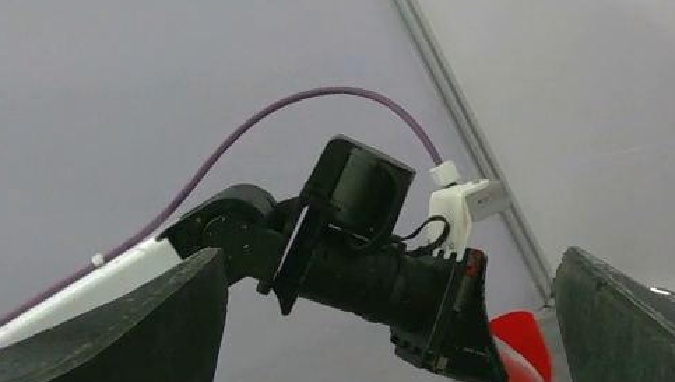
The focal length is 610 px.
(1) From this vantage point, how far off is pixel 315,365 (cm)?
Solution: 92.2 centimetres.
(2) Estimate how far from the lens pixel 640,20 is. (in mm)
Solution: 706 millimetres.
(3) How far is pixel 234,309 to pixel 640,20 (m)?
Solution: 0.664 metres.
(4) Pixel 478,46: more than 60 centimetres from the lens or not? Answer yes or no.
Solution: Yes.
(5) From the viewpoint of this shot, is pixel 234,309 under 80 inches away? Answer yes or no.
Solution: Yes.
